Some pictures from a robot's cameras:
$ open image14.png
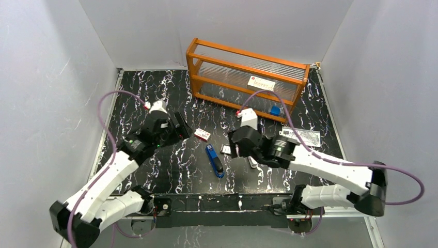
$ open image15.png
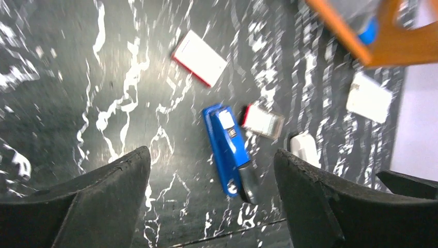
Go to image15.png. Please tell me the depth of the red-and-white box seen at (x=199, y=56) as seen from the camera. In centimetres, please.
29.5
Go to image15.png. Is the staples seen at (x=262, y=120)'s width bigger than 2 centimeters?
Yes
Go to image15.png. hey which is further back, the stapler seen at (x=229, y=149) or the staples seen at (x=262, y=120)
staples
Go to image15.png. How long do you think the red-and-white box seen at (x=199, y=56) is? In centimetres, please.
7.0
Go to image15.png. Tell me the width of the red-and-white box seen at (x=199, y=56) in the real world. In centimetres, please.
4.5
